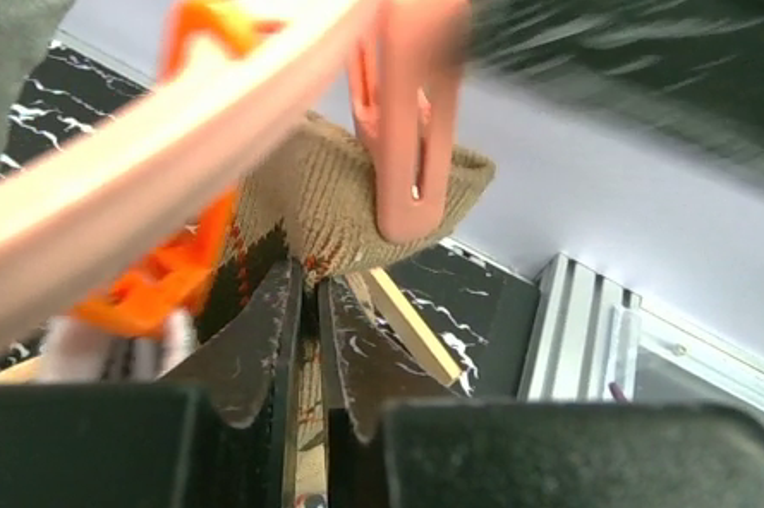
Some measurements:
Relative to the jaws, the side-to-side position of the pink clip at x=402, y=79 is 1.4 centimeters to the right.
